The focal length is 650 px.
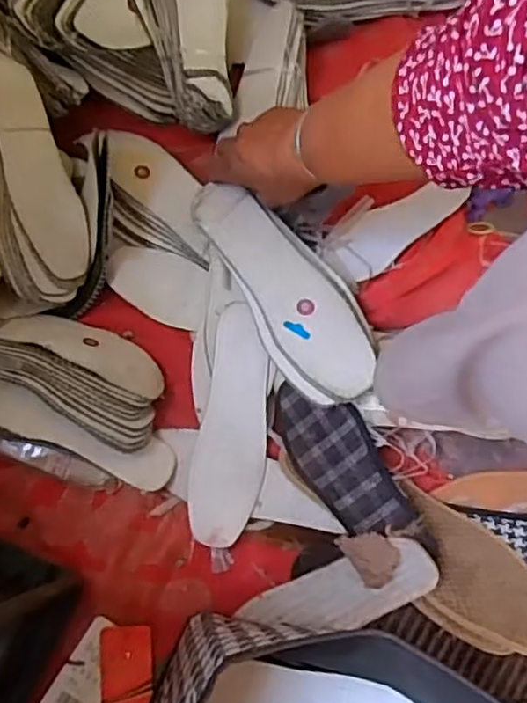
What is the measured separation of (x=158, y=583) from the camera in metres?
0.591

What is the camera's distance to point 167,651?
583mm

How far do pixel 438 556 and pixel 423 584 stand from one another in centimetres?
3.1

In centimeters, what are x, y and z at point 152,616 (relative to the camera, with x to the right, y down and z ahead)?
(-10.0, 23.8, 58.5)

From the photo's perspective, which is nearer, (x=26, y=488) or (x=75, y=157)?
(x=26, y=488)

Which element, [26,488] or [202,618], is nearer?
[202,618]

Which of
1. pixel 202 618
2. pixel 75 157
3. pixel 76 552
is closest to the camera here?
pixel 202 618

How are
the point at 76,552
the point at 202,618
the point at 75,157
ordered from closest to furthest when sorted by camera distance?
the point at 202,618 → the point at 76,552 → the point at 75,157

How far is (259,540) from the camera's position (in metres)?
0.597

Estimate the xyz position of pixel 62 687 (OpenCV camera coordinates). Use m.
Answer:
(-0.176, 0.293, 0.566)

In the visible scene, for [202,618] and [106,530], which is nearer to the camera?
[202,618]

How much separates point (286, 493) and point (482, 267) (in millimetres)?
297

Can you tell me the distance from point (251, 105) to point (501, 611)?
546mm

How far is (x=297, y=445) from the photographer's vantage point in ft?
1.957

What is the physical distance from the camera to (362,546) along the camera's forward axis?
55.7 cm

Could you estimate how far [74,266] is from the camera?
636 millimetres

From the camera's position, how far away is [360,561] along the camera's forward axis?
0.556m

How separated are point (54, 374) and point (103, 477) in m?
0.107

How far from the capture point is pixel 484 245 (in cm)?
66.5

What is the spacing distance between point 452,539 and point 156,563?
26.8 centimetres

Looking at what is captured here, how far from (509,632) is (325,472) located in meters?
0.201

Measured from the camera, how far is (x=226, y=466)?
1.965 feet

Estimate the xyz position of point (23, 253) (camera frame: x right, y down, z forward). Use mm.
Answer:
(-222, -90, 593)
